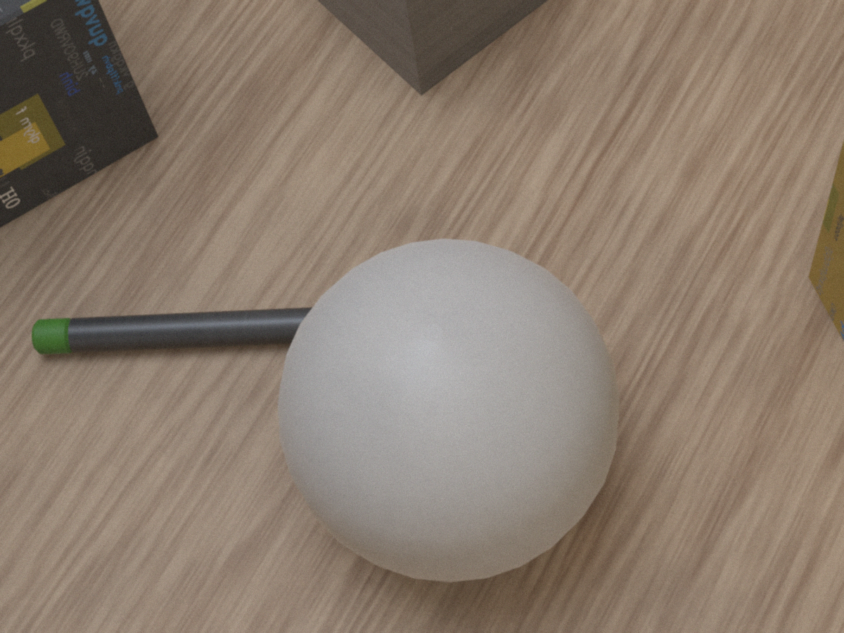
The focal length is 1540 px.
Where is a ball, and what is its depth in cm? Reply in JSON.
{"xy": [448, 410], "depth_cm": 29.0}
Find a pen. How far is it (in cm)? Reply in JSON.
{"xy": [167, 330], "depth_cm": 37.3}
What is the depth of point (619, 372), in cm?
36.6
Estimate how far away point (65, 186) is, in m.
0.40
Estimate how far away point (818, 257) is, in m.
0.36
